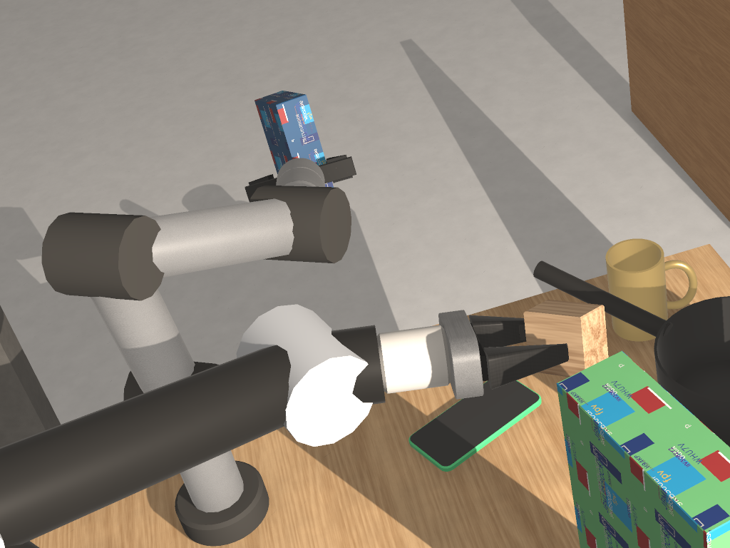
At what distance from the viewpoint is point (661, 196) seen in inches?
111.77

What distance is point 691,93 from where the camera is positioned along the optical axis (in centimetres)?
269.8

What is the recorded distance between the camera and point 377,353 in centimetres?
102.5

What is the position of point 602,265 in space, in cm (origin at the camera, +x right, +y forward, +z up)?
(55.5, 267.0, 1.9)

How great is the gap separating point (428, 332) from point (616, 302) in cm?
34.2

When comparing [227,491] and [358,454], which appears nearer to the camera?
[227,491]

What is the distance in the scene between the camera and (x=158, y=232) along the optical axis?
1074 millimetres

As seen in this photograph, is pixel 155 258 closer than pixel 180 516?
Yes

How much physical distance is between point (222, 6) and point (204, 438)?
145.71 inches

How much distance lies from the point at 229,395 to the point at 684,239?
1.944 m

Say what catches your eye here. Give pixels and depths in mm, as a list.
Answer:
- phone (473,424): 1327 mm

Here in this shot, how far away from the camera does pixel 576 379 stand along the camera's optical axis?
0.934 meters

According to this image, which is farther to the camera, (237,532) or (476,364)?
(237,532)

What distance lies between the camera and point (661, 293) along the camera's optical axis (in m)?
1.360

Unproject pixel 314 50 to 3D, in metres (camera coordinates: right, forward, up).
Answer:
(-0.176, 3.931, 0.770)

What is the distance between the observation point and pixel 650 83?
2963 mm

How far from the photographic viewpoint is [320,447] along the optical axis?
1.360 m

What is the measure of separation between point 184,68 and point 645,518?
3.394m
